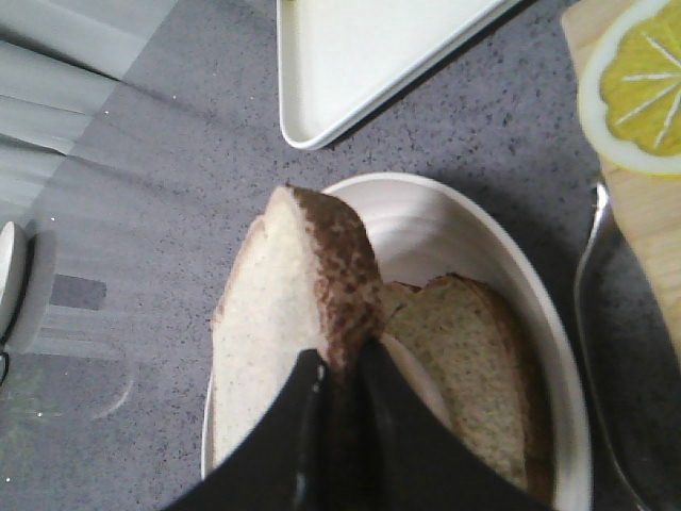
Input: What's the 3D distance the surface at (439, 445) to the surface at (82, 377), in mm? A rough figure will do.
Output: About 521 millimeters
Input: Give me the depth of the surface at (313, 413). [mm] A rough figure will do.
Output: About 84 millimeters
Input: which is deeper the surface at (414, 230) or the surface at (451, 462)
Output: The surface at (414, 230)
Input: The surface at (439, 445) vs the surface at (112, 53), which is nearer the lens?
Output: The surface at (439, 445)
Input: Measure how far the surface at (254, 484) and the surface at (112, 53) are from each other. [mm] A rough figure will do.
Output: About 684 millimeters
